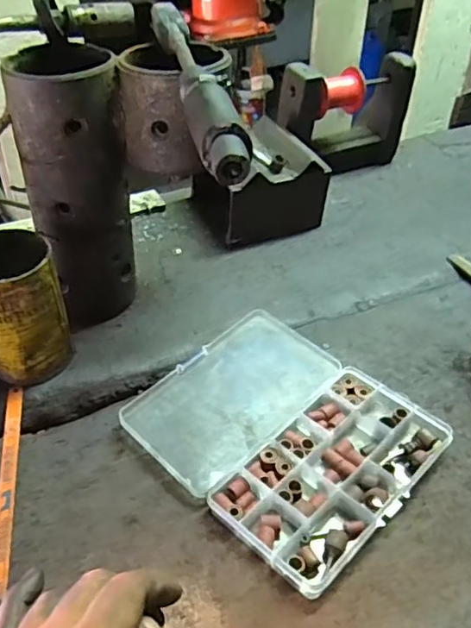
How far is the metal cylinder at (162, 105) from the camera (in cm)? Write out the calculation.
Opposite edges: (190, 45), (189, 176)
True span ≈ 10.5 cm
Span in pixels = sqrt((190 - 189)^2 + (176 - 45)^2) = 131 px
Focal length ≈ 580 px
Depth = focal length * true span / span in pixels = 580 * 10.5 / 131 = 46.5 cm
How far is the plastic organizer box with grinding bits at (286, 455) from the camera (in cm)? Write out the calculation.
Opposite edges: (195, 355), (385, 525)
True span ≈ 19.9 cm
Span in pixels = sqrt((385 - 195)^2 + (525 - 355)^2) = 255 px
Depth = focal length * true span / span in pixels = 580 * 19.9 / 255 = 45.3 cm
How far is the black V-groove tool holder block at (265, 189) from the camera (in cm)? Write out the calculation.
Opposite edges: (217, 236), (313, 150)
True span ≈ 14.9 cm
Span in pixels = sqrt((313 - 217)^2 + (236 - 150)^2) = 129 px
Depth = focal length * true span / span in pixels = 580 * 14.9 / 129 = 67.0 cm
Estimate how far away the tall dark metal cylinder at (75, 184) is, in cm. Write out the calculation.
Opposite edges: (50, 44), (97, 324)
True span ≈ 25.1 cm
Span in pixels = sqrt((97 - 50)^2 + (324 - 44)^2) = 284 px
Depth = focal length * true span / span in pixels = 580 * 25.1 / 284 = 51.3 cm
